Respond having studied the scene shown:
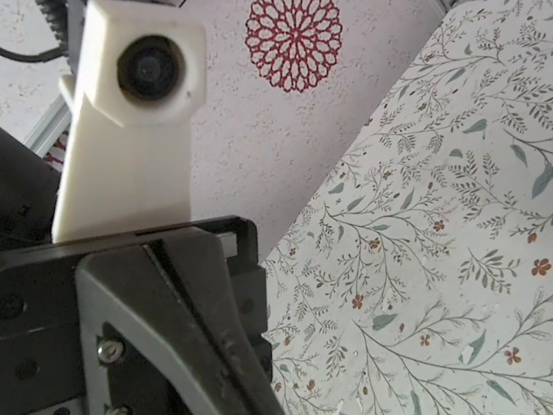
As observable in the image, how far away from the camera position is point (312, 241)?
26.79 inches

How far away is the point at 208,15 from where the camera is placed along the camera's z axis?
678mm

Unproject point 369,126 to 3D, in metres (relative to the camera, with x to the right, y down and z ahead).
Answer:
(0.153, -0.124, 0.734)

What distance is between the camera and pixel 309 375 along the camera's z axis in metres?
0.54

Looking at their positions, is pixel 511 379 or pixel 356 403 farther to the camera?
pixel 356 403

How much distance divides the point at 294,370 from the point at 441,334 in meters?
0.20

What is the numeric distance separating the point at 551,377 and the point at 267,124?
0.53 m

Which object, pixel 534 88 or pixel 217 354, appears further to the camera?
pixel 534 88

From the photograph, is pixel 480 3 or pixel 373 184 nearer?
pixel 373 184

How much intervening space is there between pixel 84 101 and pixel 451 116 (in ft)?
1.80

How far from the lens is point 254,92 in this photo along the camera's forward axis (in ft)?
2.42

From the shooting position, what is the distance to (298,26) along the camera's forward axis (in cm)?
73.2

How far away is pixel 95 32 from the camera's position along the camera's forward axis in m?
0.13

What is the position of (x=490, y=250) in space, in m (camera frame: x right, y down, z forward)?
(0.213, 0.040, 0.447)

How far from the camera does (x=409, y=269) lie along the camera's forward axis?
1.677 feet

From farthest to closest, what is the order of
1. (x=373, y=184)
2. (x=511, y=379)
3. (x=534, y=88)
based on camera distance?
1. (x=373, y=184)
2. (x=534, y=88)
3. (x=511, y=379)

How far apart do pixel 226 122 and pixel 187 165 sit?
582 mm

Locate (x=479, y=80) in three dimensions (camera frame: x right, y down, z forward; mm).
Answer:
(271, -158, 594)

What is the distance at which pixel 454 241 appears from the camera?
48.6cm

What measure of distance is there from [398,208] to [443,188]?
62 millimetres

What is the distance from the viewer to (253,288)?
0.632 feet

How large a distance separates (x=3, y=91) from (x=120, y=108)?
1.911 ft

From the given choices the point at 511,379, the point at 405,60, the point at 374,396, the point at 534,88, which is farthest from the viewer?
the point at 405,60
